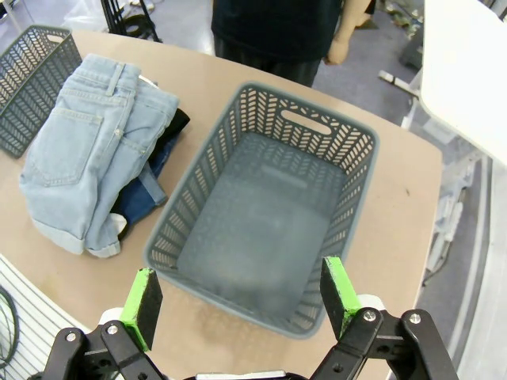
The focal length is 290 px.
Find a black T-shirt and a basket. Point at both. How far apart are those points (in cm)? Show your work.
Black T-shirt: at (289, 31), depth ≈ 60.4 cm
Basket: at (266, 202), depth ≈ 47.1 cm
Offset across the image ≈ 41.0 cm
Depth offset = 60.4 − 47.1 = 13.3 cm
Straight-line distance = √(offset across the image² + depth offset²) = √(41.0² + 13.3²) = 43.1 cm
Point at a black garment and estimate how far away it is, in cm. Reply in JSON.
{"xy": [302, 73], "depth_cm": 75.0}
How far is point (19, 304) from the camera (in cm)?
41.4
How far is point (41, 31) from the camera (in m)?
0.496
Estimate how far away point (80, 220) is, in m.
0.356
